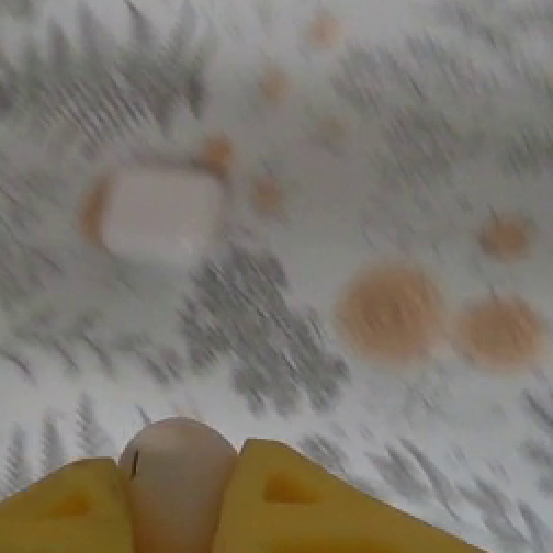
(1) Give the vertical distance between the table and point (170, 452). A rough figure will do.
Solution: 251 mm
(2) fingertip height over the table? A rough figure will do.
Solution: 243 mm
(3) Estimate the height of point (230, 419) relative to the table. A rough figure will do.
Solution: 0 mm
